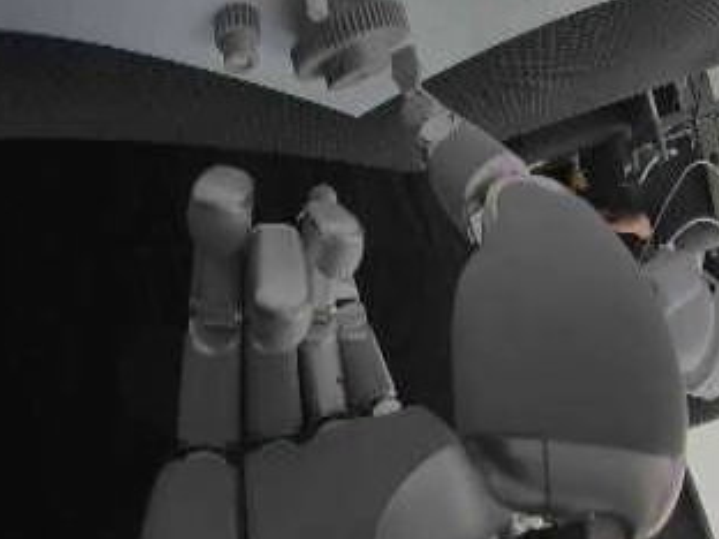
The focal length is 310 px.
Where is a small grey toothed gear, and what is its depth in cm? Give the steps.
Location: (238, 24)
Endpoints: (237, 3), (237, 72)
Apparent size = 72 - 3 = 69 px
Real size ~ 2.5 cm
Depth = focal length * real size / apparent size = 310 * 2.5 / 69 = 11.2 cm
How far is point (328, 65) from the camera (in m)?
0.14
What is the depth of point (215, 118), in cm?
19.9
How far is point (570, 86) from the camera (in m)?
0.36
